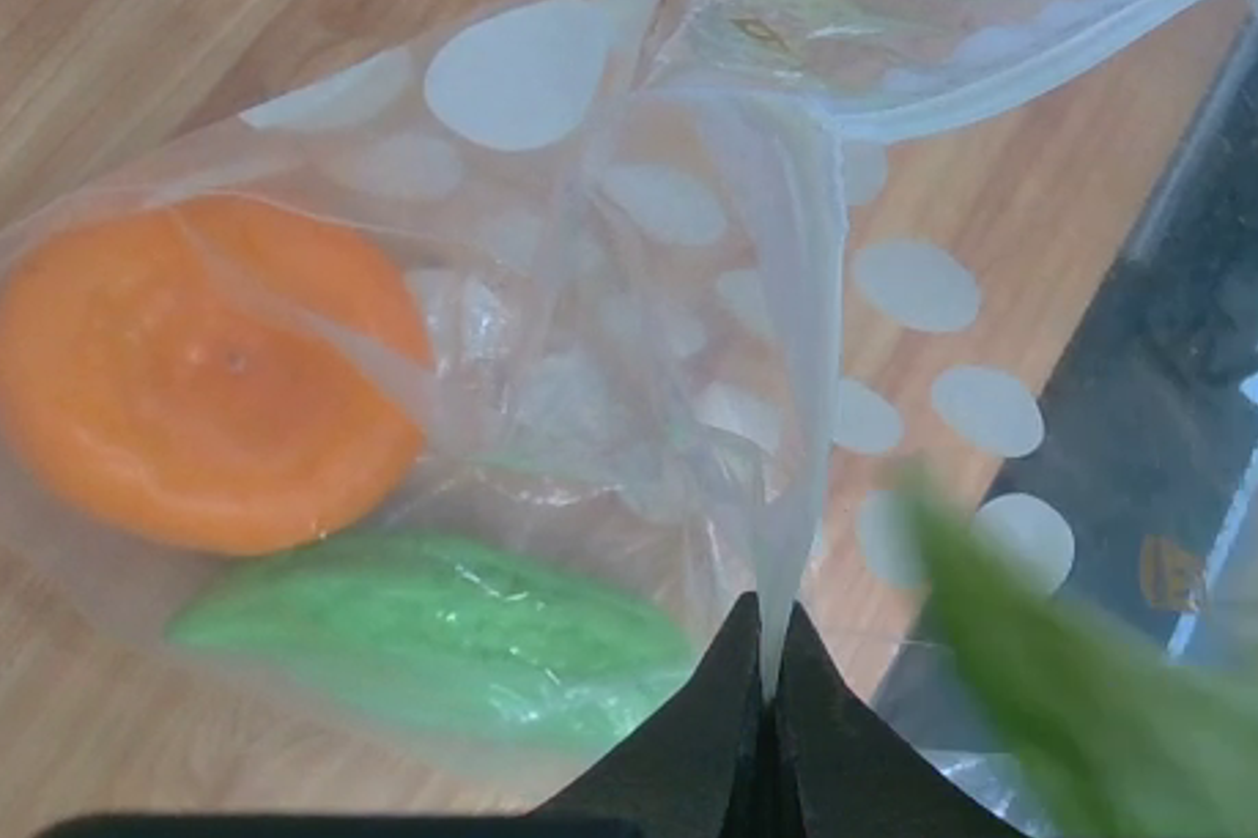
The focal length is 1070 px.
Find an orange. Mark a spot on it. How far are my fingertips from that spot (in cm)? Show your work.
Where the fingertips would meet: at (766, 623), depth ≈ 14.9 cm
Orange: at (168, 387), depth ≈ 21.0 cm
Forward = object depth − fingertip depth = 21.0 − 14.9 = 6.1 cm
Right of the fingertips ≈ -11.9 cm
Down from the fingertips ≈ -3.8 cm
Distance = √(forward² + right² + down²) = √(6.1² + (-11.9)² + (-3.8)²) = 13.9 cm
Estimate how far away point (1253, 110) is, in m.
0.462
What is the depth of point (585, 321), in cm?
30.3
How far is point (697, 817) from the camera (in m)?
0.075
